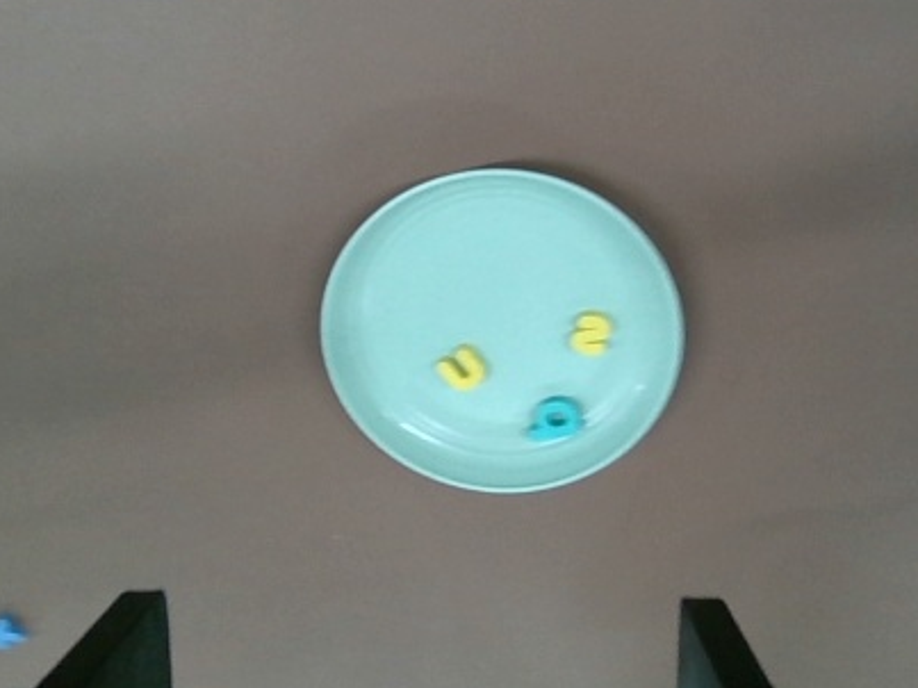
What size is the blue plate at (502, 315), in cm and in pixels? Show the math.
Actual size ≈ 19.8 cm
Edges: (322, 330), (682, 330)
Apparent size = 682 - 322 = 360 px
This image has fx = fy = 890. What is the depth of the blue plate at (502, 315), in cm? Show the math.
Depth = focal length × actual size / apparent size = 890 × 19.8 / 360 = 49.0 cm
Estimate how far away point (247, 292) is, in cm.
51.2
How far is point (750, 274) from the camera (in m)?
0.484
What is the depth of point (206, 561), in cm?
59.6
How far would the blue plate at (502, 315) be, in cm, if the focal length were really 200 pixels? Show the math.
Depth = focal length × actual size / apparent size = 200 × 19.8 / 360 = 11.0 cm
